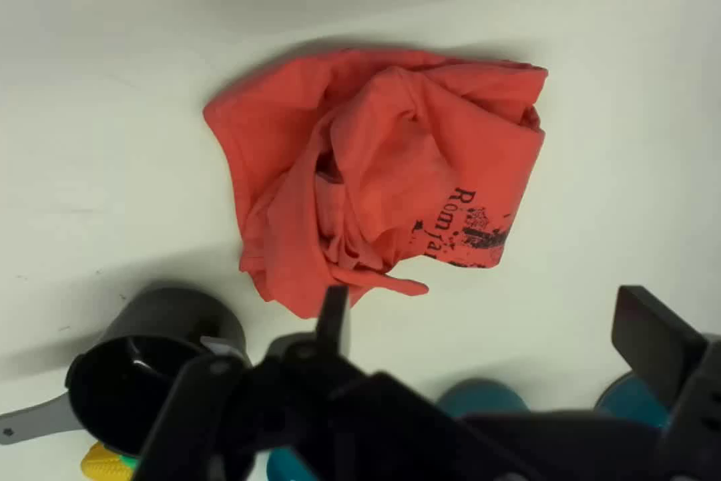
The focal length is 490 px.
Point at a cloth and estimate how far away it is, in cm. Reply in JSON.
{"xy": [379, 141], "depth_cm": 32.6}
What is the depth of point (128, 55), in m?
0.34
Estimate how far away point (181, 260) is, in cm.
40.2
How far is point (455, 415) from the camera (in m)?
0.47
